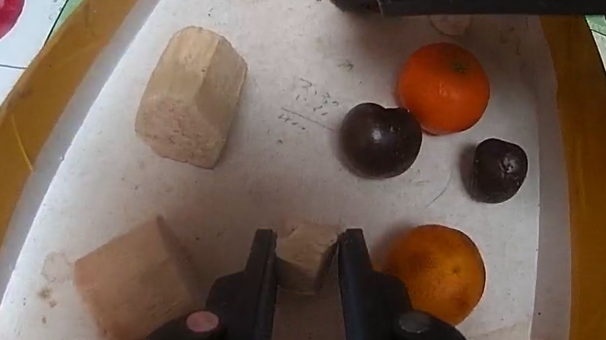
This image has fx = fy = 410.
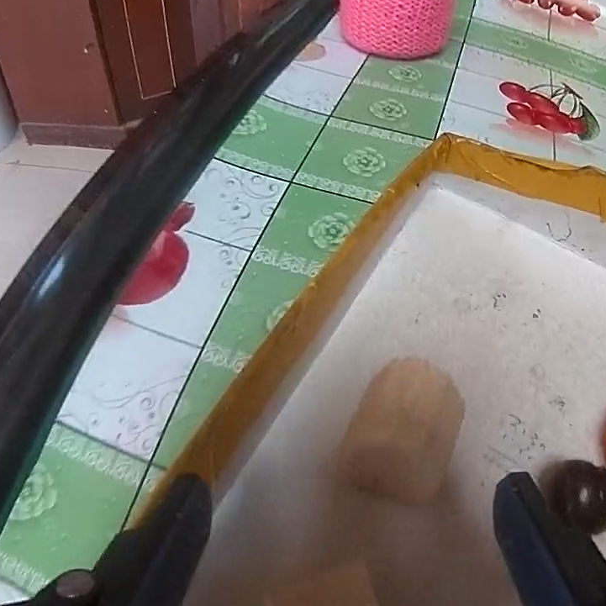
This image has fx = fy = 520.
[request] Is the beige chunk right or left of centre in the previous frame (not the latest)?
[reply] Left.
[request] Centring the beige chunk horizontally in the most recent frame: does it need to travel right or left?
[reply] Left.
